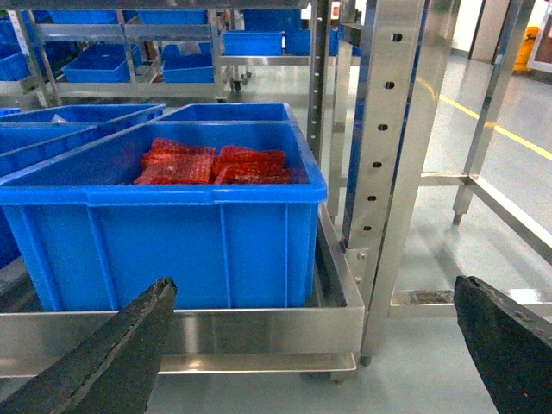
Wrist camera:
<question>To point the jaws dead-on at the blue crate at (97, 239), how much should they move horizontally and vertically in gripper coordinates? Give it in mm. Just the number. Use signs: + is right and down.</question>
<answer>(-203, 132)</answer>
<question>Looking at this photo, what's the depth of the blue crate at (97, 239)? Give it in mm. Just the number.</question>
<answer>358</answer>
